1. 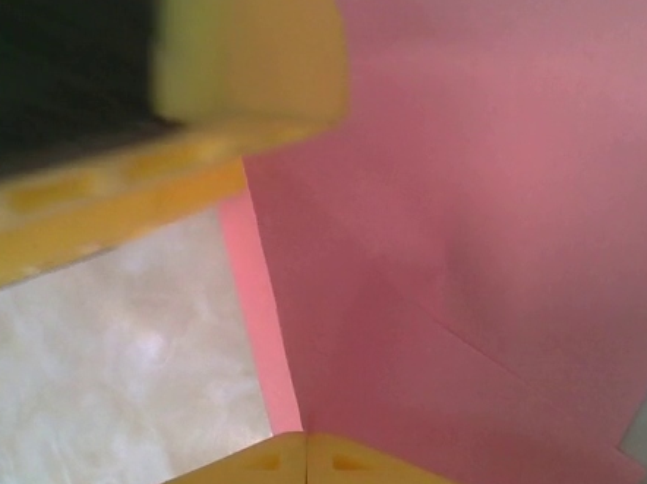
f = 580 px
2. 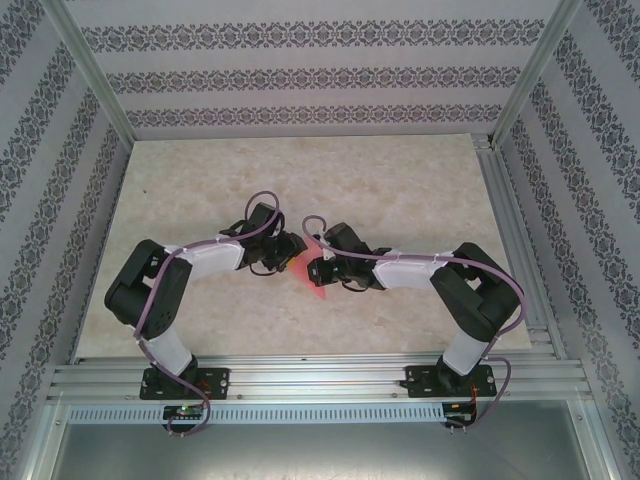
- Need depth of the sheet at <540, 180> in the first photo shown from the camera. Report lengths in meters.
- Approximately 0.108 m.
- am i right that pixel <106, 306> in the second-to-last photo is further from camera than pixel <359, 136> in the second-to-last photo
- Yes.
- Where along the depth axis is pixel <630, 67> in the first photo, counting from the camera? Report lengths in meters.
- Approximately 0.102 m.
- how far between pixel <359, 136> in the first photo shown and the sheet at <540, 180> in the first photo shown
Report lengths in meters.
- Approximately 0.041 m.
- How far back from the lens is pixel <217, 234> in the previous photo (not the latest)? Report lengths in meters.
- Approximately 0.142 m.
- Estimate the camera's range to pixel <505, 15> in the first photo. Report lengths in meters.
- Approximately 0.113 m.
